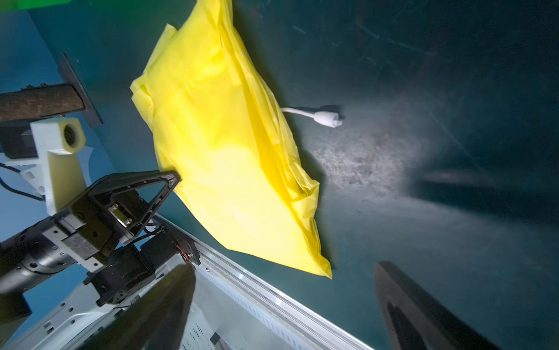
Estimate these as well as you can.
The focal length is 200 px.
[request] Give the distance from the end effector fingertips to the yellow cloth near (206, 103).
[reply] Approx. 13.3 centimeters
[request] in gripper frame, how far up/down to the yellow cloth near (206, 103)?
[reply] Up 6.1 centimeters
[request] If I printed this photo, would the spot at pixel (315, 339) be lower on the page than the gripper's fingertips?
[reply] Yes
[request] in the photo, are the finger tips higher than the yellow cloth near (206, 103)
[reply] No
